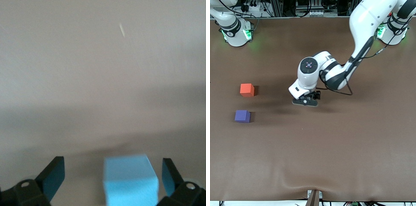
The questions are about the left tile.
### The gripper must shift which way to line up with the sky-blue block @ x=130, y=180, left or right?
right

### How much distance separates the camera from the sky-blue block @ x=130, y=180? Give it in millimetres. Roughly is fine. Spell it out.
one hundred seventy-four millimetres

